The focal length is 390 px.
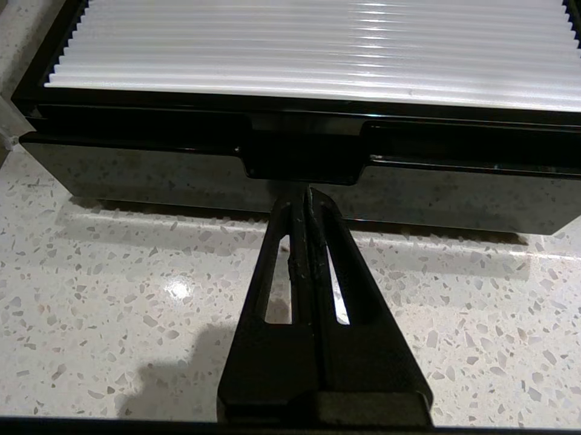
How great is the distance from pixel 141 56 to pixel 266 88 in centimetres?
5.2

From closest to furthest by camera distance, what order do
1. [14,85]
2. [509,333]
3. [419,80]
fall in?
[419,80] < [509,333] < [14,85]

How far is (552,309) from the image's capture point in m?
0.17

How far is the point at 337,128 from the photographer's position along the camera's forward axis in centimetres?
13.6

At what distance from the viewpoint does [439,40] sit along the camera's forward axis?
0.15m

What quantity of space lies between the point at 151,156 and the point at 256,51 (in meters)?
0.06

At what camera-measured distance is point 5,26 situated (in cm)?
19.4

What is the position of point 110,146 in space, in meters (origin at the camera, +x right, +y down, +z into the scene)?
(-0.066, -0.026, 0.142)

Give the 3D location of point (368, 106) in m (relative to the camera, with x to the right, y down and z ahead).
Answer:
(0.026, -0.037, 0.132)

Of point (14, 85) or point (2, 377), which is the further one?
point (14, 85)

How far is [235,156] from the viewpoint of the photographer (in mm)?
140

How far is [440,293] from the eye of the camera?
0.565 feet

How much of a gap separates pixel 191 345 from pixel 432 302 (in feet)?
0.34

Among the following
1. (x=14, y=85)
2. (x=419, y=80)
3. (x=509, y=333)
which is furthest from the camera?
(x=14, y=85)

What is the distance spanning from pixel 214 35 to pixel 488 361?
168mm

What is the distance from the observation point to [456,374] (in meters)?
0.16

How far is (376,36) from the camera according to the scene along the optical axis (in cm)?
15.0

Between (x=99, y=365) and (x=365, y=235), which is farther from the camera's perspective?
(x=365, y=235)

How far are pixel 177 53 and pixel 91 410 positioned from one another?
14.2 cm

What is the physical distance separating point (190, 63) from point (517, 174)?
4.77 inches

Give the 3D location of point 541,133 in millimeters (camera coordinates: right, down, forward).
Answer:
(81, -27, 131)

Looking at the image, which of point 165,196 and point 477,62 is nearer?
point 477,62

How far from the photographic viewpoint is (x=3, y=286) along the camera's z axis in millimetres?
172
